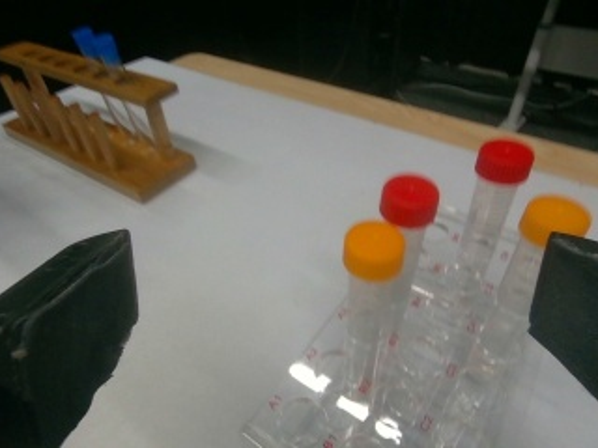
Input: Two claims: the orange cap at (374,238) is to the left of the blue cap at (83,32), or the orange cap at (374,238) is to the right of the blue cap at (83,32), from the camera's view. Which direction appears in the true claim: right or left?
Output: Right
Input: A time-of-flight sensor at the camera times light round trips. Which gives the shorter round trip: the orange cap at (374,238) or the blue cap at (83,32)?
Output: The orange cap
Input: If x were measured leftward from the right edge, which of the blue cap at (83,32) and the image centre would have the higher x, the centre or the object?
Output: The object
Input: Suppose a leash fixed at the camera lets a toy go as far as the orange cap at (374,238) at most. Could the toy get to the blue cap at (83,32)?
Output: No
